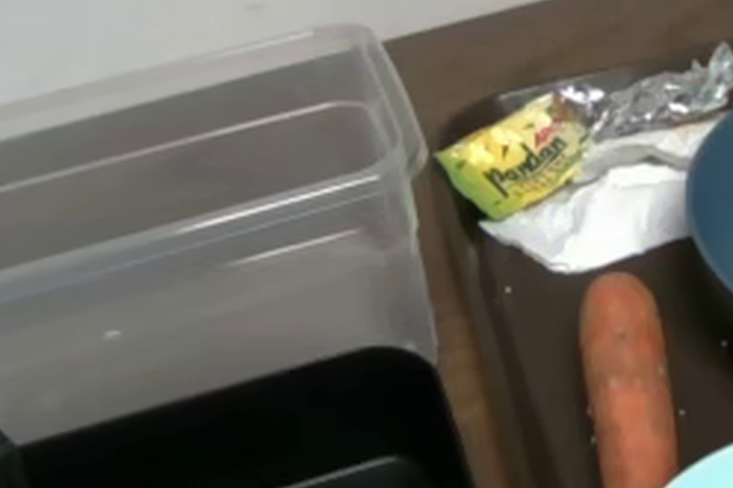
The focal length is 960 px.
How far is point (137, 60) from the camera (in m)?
0.595
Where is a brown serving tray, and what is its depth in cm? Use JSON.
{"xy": [521, 297], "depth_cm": 37.8}
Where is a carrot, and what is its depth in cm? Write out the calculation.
Pixel: (619, 335)
Edge pixels: (593, 415), (672, 403)
Span in pixels = √((672 - 593)² + (415 - 403)²) = 80 px
Real span ≈ 2.5 cm
Distance from the camera = focal length × real span / span in pixels = 960 × 2.5 / 80 = 30.0 cm
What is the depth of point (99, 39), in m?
0.584
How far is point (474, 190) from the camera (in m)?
0.429
